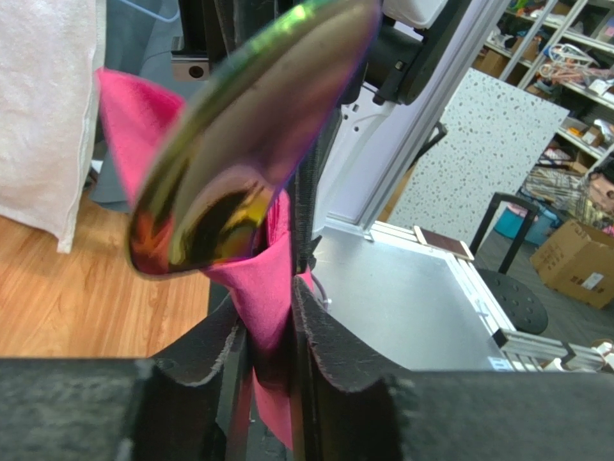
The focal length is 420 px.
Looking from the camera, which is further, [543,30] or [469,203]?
[543,30]

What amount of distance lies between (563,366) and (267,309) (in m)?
0.88

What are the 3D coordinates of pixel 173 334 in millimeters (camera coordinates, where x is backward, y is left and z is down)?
(-521, 172, 134)

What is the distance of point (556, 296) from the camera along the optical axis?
3.11 m

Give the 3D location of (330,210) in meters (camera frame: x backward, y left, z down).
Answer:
(-0.931, -0.051, -0.043)

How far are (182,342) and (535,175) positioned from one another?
4.33m

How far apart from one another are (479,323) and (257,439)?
55.0 cm

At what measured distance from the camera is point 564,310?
2.96m

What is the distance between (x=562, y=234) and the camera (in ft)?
10.76

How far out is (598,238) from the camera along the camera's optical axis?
3.13m

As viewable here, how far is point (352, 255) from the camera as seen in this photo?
0.84m

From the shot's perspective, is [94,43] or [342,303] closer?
[94,43]

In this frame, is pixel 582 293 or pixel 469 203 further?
pixel 582 293

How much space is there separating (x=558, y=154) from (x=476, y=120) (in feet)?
7.52

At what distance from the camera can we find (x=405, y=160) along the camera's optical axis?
0.87m

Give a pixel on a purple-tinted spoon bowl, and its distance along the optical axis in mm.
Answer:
(244,145), 69 mm

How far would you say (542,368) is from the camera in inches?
31.51

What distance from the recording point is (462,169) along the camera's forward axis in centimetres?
253.6
